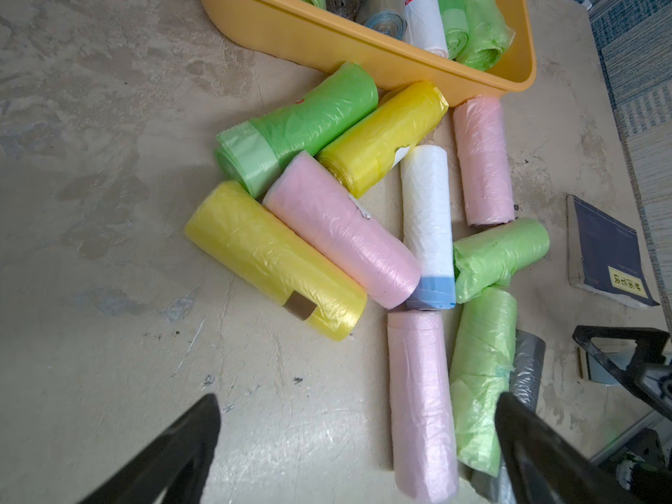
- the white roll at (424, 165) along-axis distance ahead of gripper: 20.7 centimetres
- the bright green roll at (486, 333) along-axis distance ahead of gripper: 13.3 centimetres
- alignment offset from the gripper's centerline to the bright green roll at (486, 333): right 11.7 centimetres, down 9.6 centimetres
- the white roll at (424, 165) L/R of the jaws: right
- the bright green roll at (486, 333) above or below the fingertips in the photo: above
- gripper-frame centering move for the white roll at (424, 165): right 6.2 centimetres, up 3.1 centimetres
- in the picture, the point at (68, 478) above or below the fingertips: below
